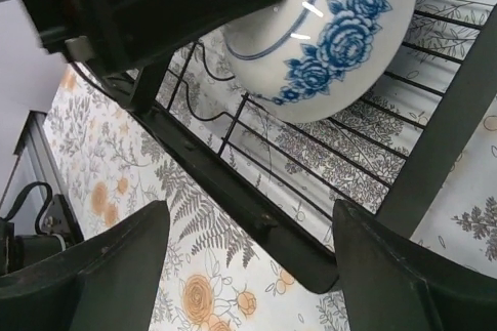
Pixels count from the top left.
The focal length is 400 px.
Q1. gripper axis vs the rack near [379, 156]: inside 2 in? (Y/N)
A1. N

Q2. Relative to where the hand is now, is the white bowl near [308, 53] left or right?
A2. right

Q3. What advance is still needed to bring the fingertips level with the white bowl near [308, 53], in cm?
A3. 7.2 cm

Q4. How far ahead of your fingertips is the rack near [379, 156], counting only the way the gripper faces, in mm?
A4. 75 mm

